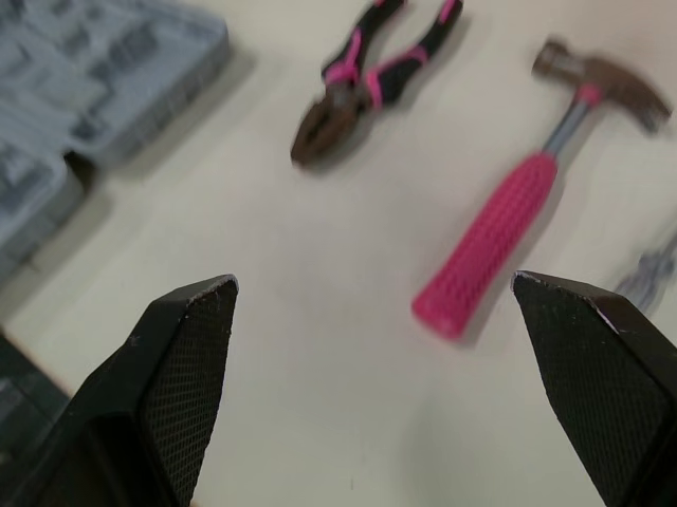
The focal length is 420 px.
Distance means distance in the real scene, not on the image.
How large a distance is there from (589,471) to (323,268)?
0.446 feet

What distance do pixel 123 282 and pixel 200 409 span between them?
0.487ft

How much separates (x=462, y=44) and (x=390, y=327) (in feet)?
0.62

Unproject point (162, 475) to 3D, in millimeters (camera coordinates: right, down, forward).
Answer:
(-26, 33, 60)

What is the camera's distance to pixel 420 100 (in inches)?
9.35

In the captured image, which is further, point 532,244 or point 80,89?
point 80,89

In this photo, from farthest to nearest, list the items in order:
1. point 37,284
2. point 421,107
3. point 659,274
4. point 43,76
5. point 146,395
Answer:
point 43,76 > point 421,107 > point 37,284 > point 659,274 > point 146,395

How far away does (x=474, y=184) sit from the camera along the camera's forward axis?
0.682 feet

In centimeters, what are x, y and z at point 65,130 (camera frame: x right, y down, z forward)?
(-15.3, -6.9, 22.8)

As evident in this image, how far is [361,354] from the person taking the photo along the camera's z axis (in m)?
0.17

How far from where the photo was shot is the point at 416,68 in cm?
24.1

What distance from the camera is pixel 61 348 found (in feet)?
0.61

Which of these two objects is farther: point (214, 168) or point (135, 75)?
point (135, 75)

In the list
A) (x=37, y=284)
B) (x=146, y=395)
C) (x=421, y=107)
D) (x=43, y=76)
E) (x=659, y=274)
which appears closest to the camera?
(x=146, y=395)

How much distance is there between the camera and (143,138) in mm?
236

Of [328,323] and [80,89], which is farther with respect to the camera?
[80,89]

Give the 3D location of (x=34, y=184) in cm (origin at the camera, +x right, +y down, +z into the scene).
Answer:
(-16.6, -3.8, 22.3)

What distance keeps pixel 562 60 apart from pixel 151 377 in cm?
25.9

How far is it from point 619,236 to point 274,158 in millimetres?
174

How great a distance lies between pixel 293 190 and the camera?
216 mm

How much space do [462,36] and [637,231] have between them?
15.8 centimetres

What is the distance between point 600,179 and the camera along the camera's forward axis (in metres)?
0.20

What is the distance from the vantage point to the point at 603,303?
2.88 inches
